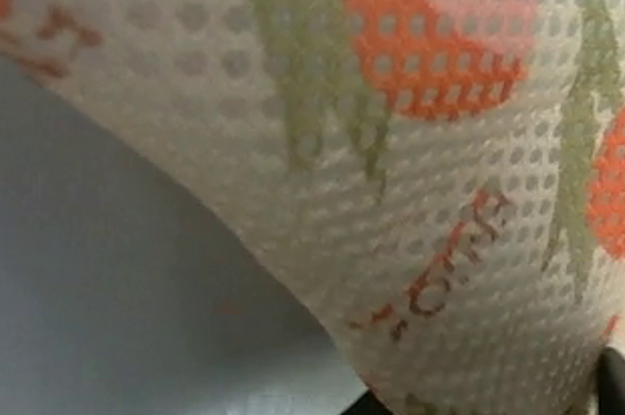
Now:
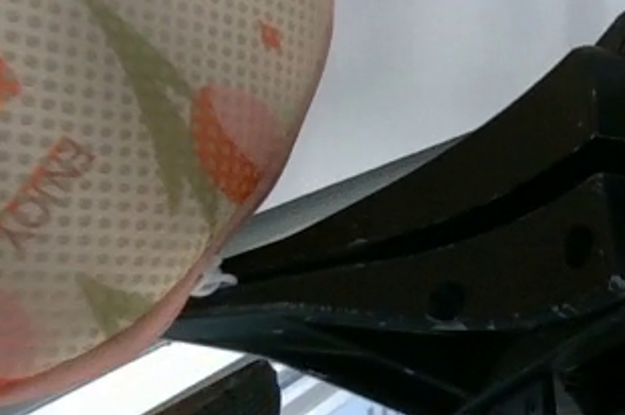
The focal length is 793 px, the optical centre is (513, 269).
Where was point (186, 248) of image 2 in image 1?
moved
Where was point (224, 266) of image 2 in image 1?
moved
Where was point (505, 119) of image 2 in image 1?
moved
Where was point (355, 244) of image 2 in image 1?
moved
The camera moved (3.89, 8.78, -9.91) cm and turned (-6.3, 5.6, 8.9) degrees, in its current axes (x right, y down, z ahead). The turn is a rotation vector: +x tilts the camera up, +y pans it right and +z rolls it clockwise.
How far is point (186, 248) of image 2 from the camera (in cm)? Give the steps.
Match in image 1: it moved, so can't triangulate
Depth ≈ 16.2 cm
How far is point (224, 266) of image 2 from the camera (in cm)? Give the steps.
Match in image 1: it moved, so can't triangulate
Depth ≈ 17.8 cm
